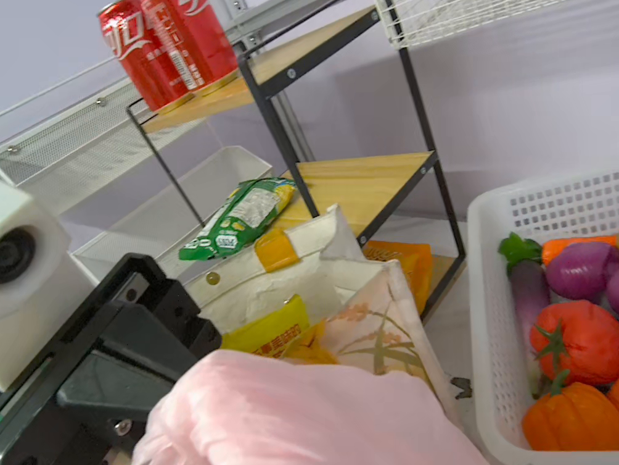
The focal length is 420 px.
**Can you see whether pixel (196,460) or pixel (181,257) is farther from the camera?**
pixel (181,257)

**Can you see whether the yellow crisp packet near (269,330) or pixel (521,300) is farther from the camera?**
pixel (521,300)

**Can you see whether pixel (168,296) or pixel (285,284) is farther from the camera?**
pixel (285,284)

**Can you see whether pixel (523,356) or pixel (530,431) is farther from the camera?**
pixel (523,356)

